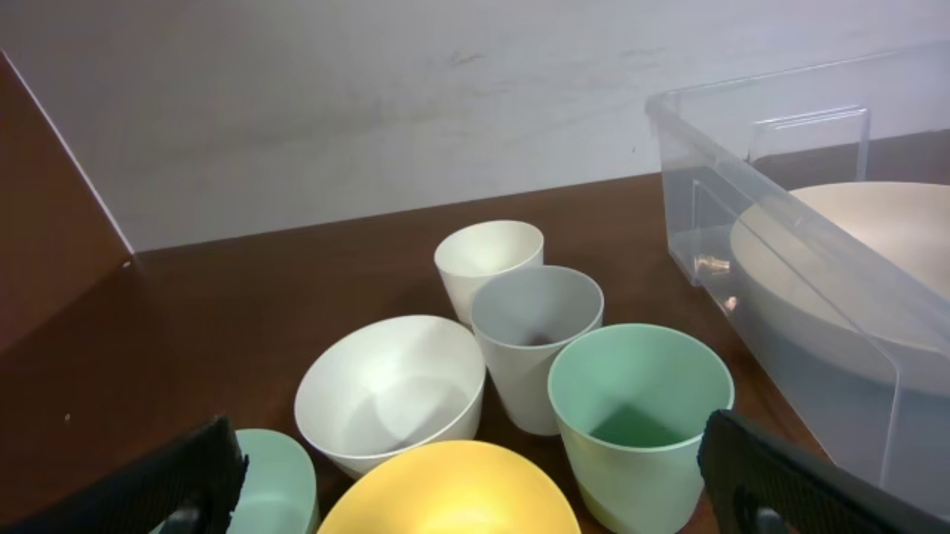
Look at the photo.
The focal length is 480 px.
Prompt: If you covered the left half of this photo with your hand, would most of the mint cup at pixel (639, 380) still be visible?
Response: yes

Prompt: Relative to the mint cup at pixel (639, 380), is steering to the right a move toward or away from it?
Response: toward

